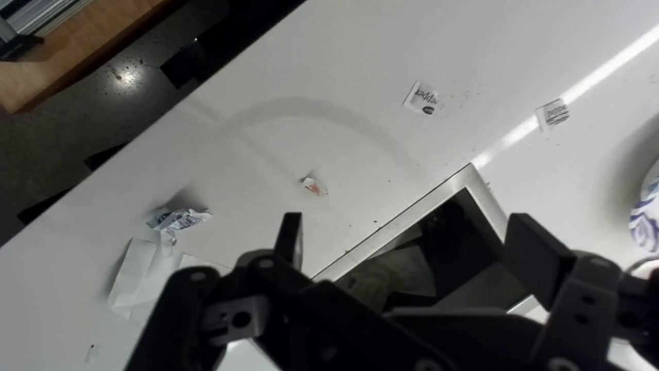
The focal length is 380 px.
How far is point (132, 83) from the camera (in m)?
1.129
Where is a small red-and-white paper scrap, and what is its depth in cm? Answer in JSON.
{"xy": [312, 184], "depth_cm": 35.4}
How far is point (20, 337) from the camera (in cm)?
36.9
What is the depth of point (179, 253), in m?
0.359
